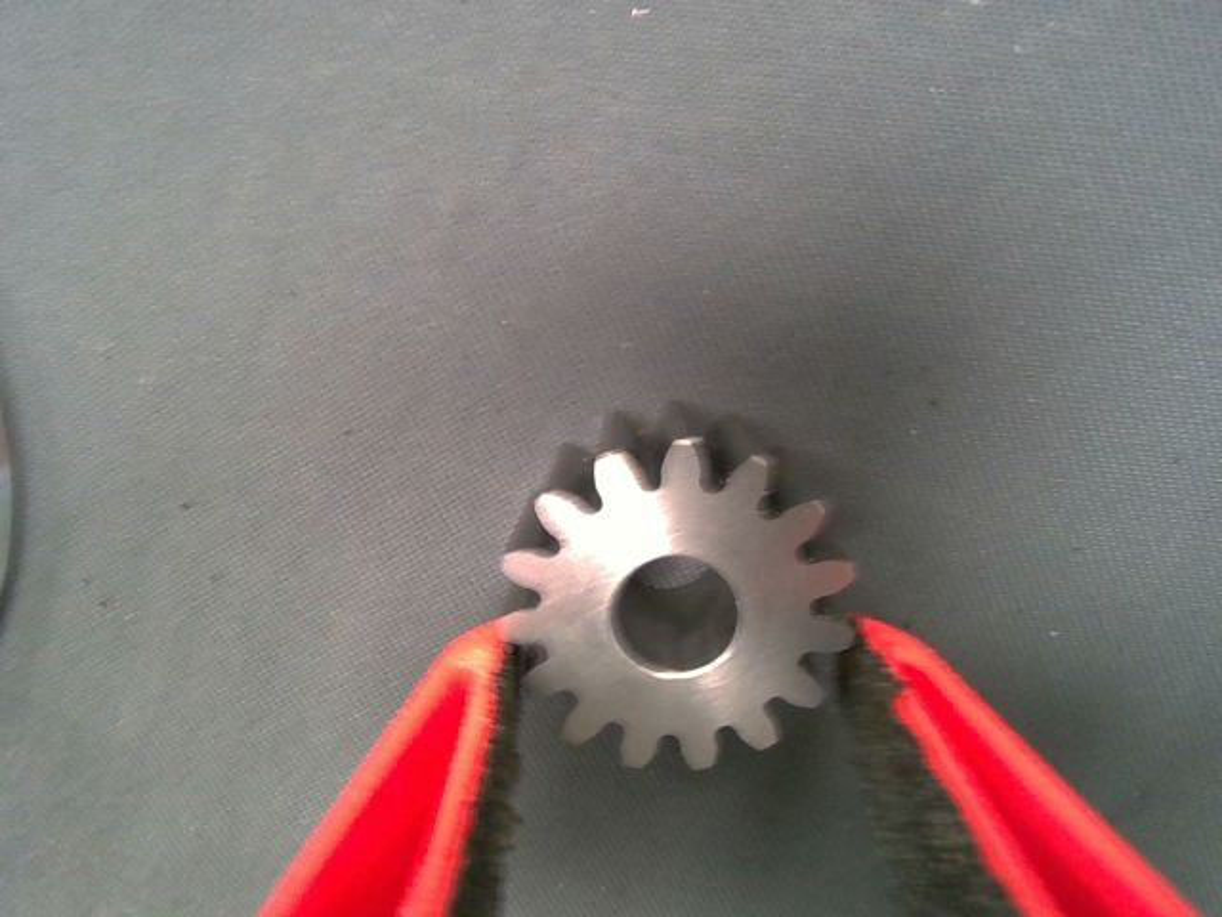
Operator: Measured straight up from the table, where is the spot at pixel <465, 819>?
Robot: About 52 millimeters.
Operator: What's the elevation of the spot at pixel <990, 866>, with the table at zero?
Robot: About 53 millimeters.
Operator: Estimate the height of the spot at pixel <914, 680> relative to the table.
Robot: About 33 millimeters.
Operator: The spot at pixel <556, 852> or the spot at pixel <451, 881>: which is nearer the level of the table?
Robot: The spot at pixel <556, 852>.
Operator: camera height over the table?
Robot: About 106 millimeters.
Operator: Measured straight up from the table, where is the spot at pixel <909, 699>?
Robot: About 35 millimeters.
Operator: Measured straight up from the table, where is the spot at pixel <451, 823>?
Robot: About 52 millimeters.
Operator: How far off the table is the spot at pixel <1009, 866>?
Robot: About 54 millimeters.
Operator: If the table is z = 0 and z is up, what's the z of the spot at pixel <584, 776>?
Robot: About 0 millimeters.
